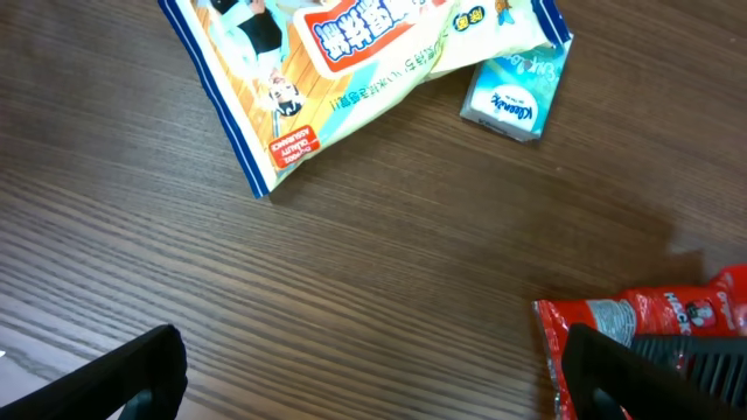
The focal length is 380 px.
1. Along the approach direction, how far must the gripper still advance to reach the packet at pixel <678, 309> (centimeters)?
13.5 centimetres
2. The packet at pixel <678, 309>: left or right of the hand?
Right
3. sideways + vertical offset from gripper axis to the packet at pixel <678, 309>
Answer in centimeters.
21.4 centimetres right; 10.6 centimetres down
